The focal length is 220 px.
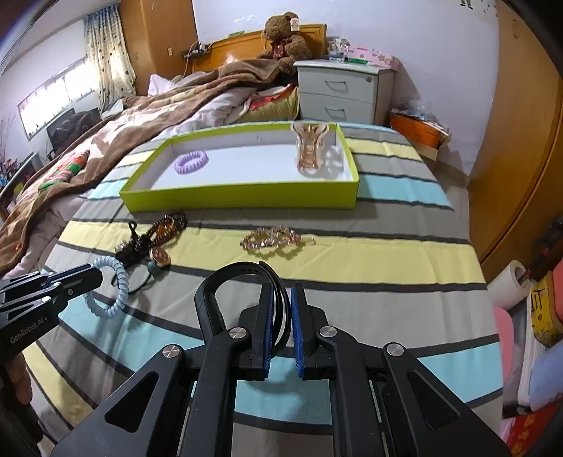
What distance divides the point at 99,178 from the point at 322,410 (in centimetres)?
71.7

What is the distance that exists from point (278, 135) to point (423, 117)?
3.560ft

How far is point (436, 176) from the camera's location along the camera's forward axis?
105.2cm

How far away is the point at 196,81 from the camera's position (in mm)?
1043

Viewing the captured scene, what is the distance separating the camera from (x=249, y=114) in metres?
0.808

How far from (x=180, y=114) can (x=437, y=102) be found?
134.4 cm

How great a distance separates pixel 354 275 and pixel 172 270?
0.154 meters

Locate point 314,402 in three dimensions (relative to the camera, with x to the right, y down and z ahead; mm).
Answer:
(21, 102, 103)

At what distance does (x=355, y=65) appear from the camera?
0.663 m

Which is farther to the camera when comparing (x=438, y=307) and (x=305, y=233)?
(x=305, y=233)

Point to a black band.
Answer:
(226,282)

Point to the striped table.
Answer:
(387, 261)

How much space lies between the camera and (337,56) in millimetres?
795

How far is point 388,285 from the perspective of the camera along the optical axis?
5.88 inches

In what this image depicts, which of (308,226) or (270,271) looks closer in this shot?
(270,271)

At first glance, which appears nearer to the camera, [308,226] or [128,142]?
[308,226]

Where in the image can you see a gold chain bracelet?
(275, 239)

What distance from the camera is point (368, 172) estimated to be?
24.7 centimetres

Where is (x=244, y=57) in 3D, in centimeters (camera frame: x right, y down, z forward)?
(-28.2, -143.0, 128.0)

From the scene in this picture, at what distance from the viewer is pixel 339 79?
73.5 cm
